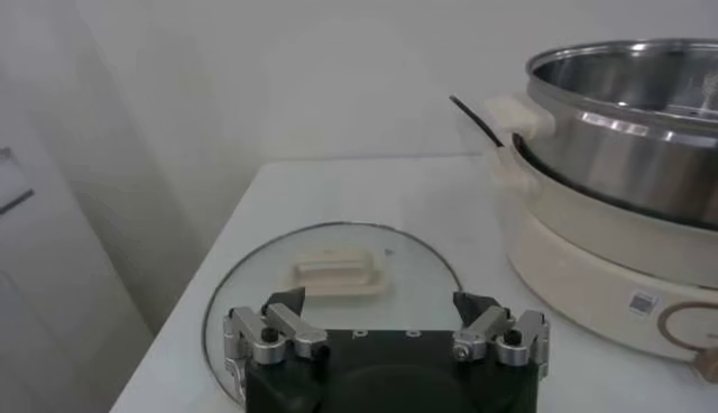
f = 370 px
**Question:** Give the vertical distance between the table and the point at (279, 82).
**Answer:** The point at (279, 82) is 14.6 cm above the table.

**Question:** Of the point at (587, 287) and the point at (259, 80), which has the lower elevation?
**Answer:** Of the point at (587, 287) and the point at (259, 80), the point at (587, 287) is lower.

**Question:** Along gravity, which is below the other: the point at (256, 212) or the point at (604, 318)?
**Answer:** Of the point at (256, 212) and the point at (604, 318), the point at (256, 212) is lower.

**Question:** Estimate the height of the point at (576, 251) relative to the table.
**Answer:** The point at (576, 251) is 8.4 cm above the table.

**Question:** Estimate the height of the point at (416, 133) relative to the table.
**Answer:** The point at (416, 133) is 4.6 cm above the table.

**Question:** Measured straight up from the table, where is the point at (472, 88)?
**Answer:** Relative to the table, the height of the point at (472, 88) is 12.4 cm.

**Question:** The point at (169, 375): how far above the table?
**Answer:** Relative to the table, the height of the point at (169, 375) is 0.0 cm.

